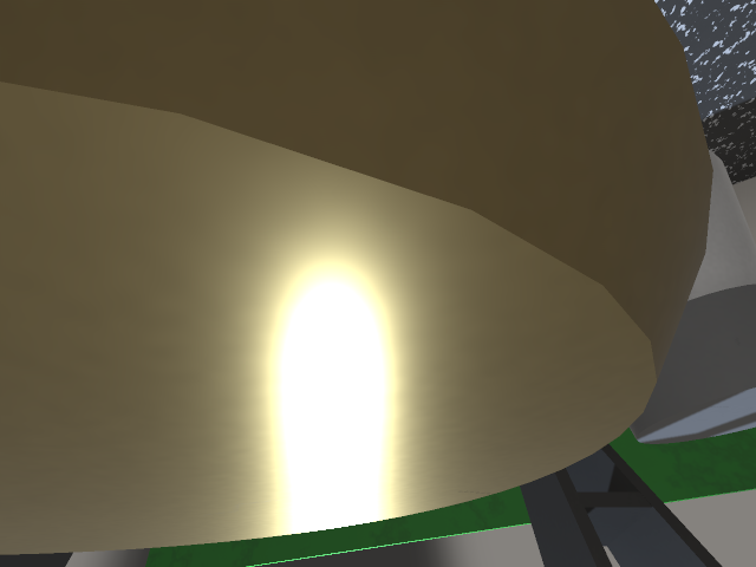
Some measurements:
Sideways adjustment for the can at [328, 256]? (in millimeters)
Best guess: 16 mm to the right.

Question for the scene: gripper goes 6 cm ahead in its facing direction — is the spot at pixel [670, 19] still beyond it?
yes

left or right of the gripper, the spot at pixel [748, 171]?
The answer is right.

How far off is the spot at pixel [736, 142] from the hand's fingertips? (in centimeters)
About 21.8 cm straight-line.

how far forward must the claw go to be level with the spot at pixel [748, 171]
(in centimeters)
9.9 cm in the pointing direction.

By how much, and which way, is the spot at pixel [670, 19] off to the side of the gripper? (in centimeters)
Probably 12.2 cm to the right.

